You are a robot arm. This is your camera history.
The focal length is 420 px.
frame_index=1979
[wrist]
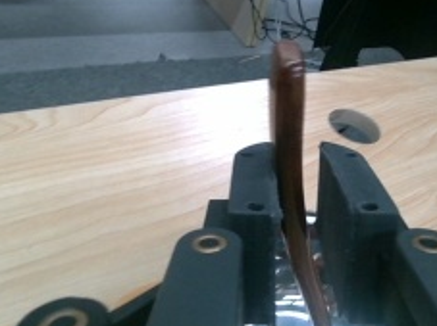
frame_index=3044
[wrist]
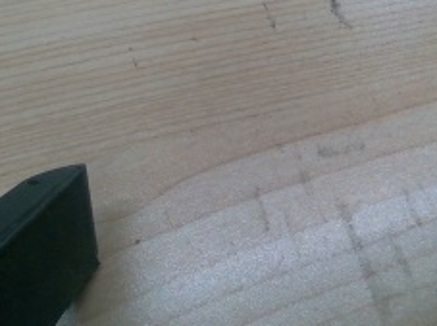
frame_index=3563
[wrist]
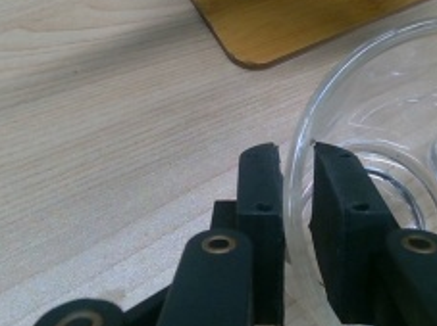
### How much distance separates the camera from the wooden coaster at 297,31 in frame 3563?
Around 0.190 metres

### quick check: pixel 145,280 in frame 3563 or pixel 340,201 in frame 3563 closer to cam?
Pixel 340,201 in frame 3563

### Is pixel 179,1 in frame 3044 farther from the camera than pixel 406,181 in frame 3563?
No

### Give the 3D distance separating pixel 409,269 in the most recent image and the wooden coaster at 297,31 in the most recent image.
Around 0.148 metres

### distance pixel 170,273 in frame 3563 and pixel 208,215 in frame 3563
Around 0.025 metres

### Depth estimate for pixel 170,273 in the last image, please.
Around 0.149 metres

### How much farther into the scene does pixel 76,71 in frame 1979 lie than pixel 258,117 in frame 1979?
Around 0.987 metres

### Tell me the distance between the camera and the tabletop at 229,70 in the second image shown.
Around 0.120 metres

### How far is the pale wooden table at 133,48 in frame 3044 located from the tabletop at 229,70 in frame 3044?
Around 0.030 metres

